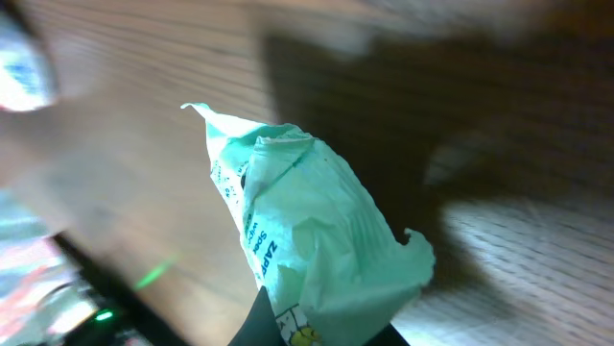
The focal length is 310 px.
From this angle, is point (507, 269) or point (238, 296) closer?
point (507, 269)

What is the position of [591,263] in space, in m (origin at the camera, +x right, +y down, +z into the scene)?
(0.067, 0.021, 0.072)

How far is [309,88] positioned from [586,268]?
83 millimetres

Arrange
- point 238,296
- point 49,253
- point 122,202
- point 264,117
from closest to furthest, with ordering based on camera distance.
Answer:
1. point 264,117
2. point 238,296
3. point 122,202
4. point 49,253

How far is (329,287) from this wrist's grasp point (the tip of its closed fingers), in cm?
3.1

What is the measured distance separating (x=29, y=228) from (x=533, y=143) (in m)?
1.071

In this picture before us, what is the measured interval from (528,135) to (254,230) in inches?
2.61

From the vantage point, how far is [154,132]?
161 mm

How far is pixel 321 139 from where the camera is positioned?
100 millimetres

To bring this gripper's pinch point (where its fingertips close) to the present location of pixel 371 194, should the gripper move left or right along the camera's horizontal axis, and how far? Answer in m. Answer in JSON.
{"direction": "right", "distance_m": 0.022}

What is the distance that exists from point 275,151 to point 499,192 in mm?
58

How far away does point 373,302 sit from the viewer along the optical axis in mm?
65

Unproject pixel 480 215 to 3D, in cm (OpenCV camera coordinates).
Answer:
(4.6, 1.2, 8.2)

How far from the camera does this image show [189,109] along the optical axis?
13.3 centimetres

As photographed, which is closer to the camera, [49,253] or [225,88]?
[225,88]

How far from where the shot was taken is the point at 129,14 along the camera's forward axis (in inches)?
4.90

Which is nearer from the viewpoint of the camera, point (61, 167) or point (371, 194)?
point (371, 194)

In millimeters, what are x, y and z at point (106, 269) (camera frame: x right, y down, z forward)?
(-292, 144, 455)

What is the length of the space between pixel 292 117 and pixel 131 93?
100 millimetres

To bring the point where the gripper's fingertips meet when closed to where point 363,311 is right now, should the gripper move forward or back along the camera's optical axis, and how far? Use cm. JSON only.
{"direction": "back", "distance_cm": 3.2}

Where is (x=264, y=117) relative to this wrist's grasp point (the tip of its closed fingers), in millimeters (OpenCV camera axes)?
(-14, -54, 14)

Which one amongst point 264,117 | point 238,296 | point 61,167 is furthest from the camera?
point 61,167

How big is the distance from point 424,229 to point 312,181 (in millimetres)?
39

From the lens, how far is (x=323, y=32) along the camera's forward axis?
81 mm

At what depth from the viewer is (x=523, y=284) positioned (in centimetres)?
8.4

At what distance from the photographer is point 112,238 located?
1.099 feet

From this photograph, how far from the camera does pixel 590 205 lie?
0.066m
